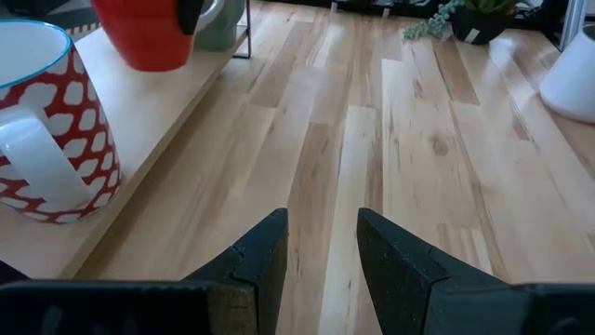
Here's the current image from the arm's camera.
To push the white handle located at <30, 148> off the nearer of the photo's left and right edges, which side of it do I poke, left or right?
Right
For the white handle to switch to the other side of the gripper, must it move left or right in the camera's view?
Right
Suppose the image is cut in two down the middle and only the left piece is saved. Is the red mug located at <152, 27> in the saved piece?
Yes
In the camera view, is neither 'the gripper is right of the red mug located at <152, 27>' nor 'the red mug located at <152, 27> is left of the gripper' false?
Yes
To tow the red-patterned mug located at <60, 176> toward the nearer side edge of the picture, do you pull it left?
Yes
